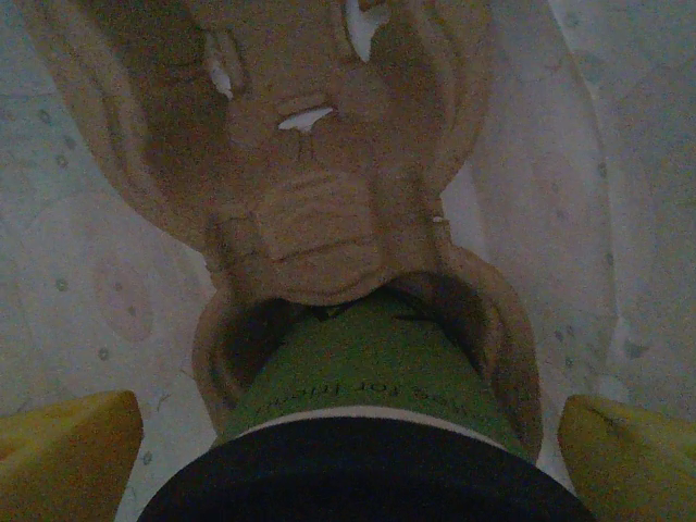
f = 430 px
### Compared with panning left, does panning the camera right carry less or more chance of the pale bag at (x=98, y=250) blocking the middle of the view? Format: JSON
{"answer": "less"}

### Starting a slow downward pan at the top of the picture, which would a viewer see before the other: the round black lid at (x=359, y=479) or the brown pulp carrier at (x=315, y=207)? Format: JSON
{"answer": "the brown pulp carrier"}

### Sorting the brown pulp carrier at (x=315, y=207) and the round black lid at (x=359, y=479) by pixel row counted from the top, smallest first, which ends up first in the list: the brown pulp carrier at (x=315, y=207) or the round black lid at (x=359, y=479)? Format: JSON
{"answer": "the brown pulp carrier"}

